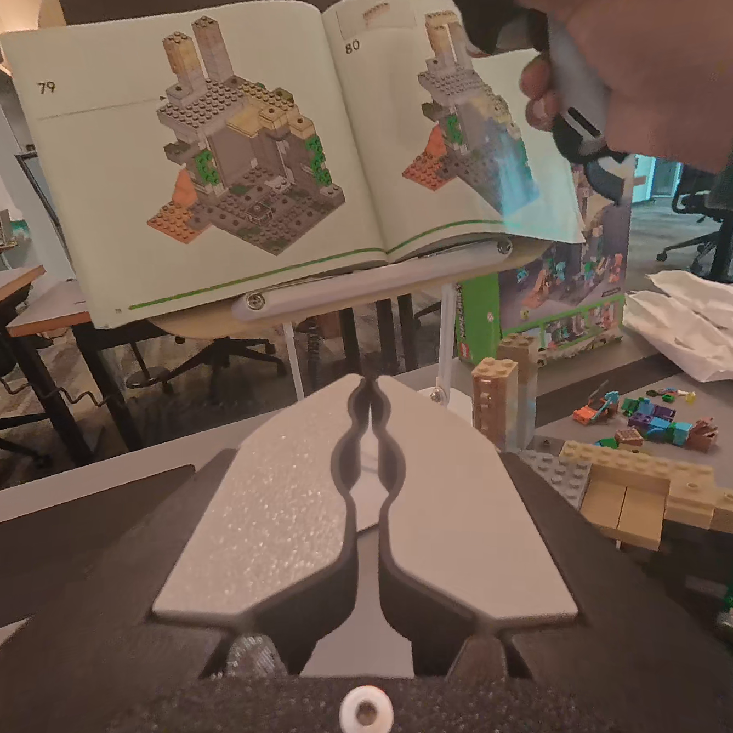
At what distance from the camera does the brick model at pixel (x=646, y=506) appear?
0.193 metres.
Please tell me whether pixel (x=104, y=34) or pixel (x=549, y=535) is farther from the camera.
Pixel (x=104, y=34).
Not the pixel distance, the real one: how far is pixel (x=562, y=228) from the open instruction booklet at pixel (x=212, y=159)?
0.265 metres.
